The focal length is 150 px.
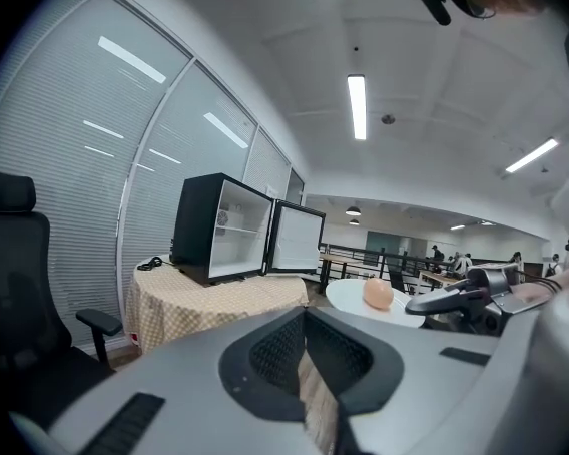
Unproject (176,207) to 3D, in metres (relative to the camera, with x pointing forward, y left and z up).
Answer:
(1.110, 0.874, 0.163)

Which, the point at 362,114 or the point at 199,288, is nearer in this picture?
the point at 199,288

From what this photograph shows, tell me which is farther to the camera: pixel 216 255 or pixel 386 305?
pixel 216 255

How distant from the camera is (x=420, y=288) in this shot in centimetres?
251.7

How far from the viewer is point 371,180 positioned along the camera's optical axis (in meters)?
3.01

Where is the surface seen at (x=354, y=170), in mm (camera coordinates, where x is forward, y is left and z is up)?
(3184, -1586, 1331)

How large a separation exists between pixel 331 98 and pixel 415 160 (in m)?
2.27

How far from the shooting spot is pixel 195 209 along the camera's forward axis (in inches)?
25.91

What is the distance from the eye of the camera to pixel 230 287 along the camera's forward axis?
656 millimetres

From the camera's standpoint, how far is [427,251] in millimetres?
3445

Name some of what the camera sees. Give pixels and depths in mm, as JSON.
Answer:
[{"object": "black fridge", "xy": [222, 242], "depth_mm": 898}]

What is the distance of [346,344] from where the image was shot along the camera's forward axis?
62mm

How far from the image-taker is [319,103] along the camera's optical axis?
7.504 feet

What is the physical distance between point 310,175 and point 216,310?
370.2cm

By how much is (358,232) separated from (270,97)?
4.06 metres

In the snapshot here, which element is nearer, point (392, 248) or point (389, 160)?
point (389, 160)

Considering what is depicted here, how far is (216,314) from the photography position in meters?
0.43

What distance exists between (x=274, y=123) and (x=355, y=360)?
2.65 meters
